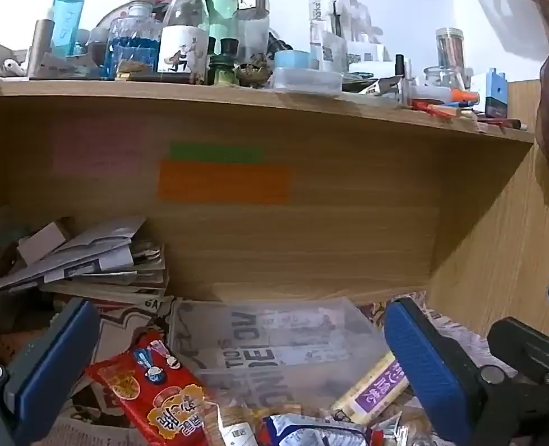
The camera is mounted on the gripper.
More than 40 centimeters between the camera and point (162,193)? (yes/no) Yes
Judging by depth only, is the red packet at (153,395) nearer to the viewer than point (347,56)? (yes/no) Yes
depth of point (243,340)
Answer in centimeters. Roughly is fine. 52
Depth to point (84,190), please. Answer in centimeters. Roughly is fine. 47
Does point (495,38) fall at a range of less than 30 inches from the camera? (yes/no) Yes
